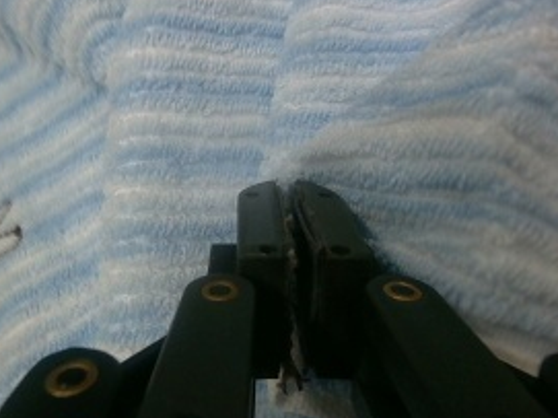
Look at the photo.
is pixel [54, 215] closer than 20 centimetres to the camera
True or false?
Answer:
true
is pixel [519, 285] closer than 4 centimetres to the camera
True or false?
Answer:
false
is pixel [332, 320] closer than 10 centimetres to the camera
True or false?
Answer:
true
is pixel [435, 252] closer than 20 centimetres to the camera
True or false?
Answer:
true
is pixel [227, 396] closer than 8.6 centimetres to the camera
True or false?
Answer:
true
is pixel [149, 221] closer than 20 centimetres to the camera
True or false?
Answer:
true
How far apart are pixel [519, 285] and pixel [435, 252] in real space, point to point?
Answer:
1.5 centimetres
Would pixel [128, 404] be more than 2.7 centimetres from the camera in this shot? True or false?
Answer:
true
